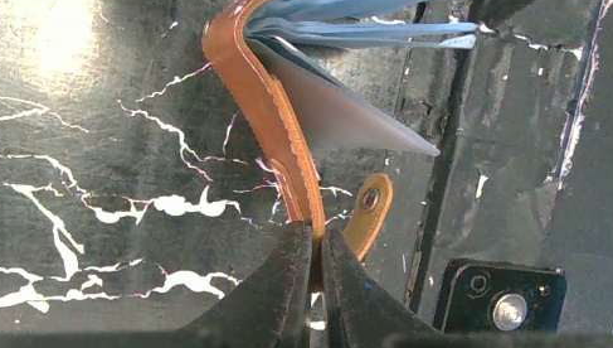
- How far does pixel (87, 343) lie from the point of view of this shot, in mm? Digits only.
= 34
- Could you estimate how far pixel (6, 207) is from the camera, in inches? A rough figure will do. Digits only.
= 8
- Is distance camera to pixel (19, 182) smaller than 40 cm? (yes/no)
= yes
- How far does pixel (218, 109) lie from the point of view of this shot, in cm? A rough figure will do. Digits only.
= 23
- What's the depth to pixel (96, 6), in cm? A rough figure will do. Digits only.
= 21
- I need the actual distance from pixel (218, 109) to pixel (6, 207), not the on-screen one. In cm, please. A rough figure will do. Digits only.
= 9
